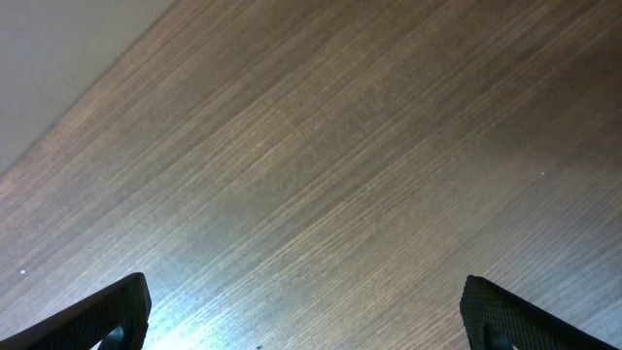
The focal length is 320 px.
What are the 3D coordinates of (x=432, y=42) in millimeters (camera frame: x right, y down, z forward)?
(106, -112, 268)

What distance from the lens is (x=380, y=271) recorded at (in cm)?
25.4

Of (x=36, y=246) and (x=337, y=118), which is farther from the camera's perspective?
(x=36, y=246)

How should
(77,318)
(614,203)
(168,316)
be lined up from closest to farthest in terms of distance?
(77,318) < (614,203) < (168,316)

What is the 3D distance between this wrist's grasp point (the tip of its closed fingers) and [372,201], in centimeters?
17.6

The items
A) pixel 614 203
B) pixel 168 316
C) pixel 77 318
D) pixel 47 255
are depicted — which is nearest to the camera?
pixel 77 318

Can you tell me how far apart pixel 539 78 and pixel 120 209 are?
38.5 cm

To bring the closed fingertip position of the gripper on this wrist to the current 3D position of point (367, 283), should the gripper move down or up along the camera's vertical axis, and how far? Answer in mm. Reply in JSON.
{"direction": "down", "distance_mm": 54}

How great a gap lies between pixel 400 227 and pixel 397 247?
0.66 inches

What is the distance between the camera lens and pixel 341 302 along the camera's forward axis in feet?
0.843

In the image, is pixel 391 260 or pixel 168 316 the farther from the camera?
pixel 168 316

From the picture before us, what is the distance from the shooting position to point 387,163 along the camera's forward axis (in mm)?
263

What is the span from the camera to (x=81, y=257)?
0.302 m

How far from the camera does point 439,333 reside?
0.242 metres

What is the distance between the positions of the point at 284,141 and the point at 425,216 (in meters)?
0.134

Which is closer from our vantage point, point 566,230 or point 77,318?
point 77,318

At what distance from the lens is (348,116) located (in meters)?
0.273

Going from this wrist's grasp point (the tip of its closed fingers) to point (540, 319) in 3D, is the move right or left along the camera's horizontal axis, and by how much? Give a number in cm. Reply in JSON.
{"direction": "right", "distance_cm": 5.0}

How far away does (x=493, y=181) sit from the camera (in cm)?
24.8

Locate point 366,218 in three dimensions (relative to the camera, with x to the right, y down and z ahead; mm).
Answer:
(49, 37, 261)

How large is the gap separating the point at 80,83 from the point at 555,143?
0.425m

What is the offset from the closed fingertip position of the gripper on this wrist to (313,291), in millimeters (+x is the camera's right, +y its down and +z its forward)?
(5, 63, 167)

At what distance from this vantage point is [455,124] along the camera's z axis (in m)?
0.257

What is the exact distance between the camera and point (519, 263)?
0.238m

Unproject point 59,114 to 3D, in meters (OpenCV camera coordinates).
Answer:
(-0.252, -0.060, 0.317)

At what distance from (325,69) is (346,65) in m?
0.019

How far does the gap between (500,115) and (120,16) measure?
1.110 feet
